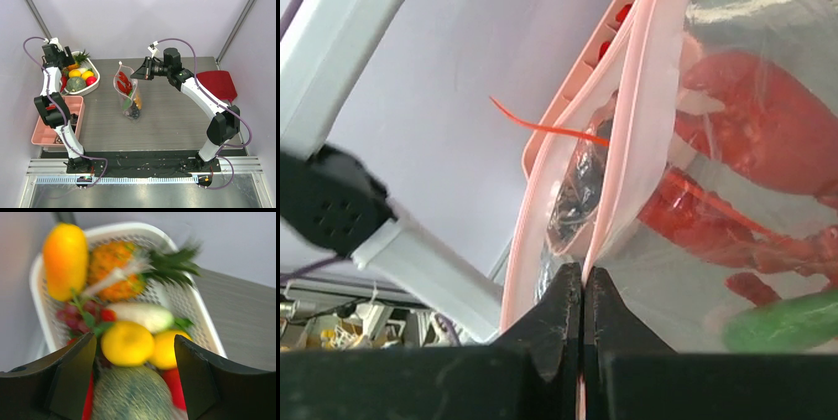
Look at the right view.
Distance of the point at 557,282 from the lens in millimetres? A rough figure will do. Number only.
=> 123
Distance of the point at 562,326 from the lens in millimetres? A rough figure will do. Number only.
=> 94
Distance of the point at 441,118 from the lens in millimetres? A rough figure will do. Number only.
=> 714
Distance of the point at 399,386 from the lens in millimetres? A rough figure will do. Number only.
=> 34
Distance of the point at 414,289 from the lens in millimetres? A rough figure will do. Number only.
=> 470
